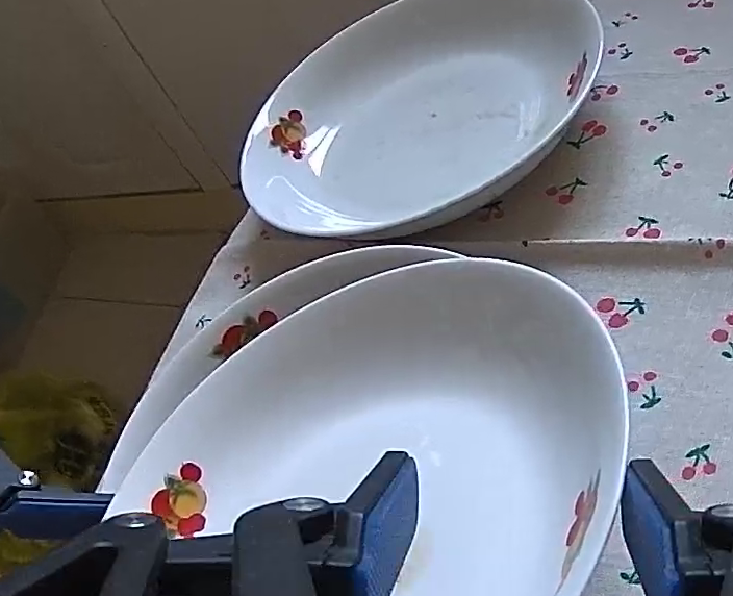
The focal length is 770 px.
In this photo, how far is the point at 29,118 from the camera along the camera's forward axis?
1.385 meters

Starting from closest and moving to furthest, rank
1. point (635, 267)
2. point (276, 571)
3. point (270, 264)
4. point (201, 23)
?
point (276, 571) → point (635, 267) → point (270, 264) → point (201, 23)

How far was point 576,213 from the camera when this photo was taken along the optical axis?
299mm

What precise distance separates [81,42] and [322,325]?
3.588 ft

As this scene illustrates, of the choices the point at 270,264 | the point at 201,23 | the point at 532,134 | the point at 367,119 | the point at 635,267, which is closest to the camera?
the point at 635,267

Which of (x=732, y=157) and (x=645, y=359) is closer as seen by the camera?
(x=645, y=359)

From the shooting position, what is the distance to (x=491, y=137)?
0.347 m

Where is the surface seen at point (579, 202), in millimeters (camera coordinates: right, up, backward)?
(85, 38, -302)

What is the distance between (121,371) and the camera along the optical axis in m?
1.336

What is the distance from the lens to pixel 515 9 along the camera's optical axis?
37.3 centimetres

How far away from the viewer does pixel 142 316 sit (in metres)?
1.398

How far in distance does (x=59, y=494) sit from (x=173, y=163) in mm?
1137

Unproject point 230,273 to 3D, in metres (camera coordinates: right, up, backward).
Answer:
(-0.068, 0.012, -0.383)

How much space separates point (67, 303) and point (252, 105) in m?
0.712

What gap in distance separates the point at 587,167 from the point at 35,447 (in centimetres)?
102.4

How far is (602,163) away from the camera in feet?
1.015

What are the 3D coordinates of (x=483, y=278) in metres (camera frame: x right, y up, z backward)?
(0.030, 0.005, -0.195)

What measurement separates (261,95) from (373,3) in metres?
0.274

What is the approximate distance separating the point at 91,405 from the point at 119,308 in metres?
0.318

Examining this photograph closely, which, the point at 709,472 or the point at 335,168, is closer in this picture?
the point at 709,472

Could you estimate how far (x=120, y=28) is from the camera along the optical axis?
42.33 inches

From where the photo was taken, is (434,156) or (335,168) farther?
(335,168)

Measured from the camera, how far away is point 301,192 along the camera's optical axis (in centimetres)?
36.9
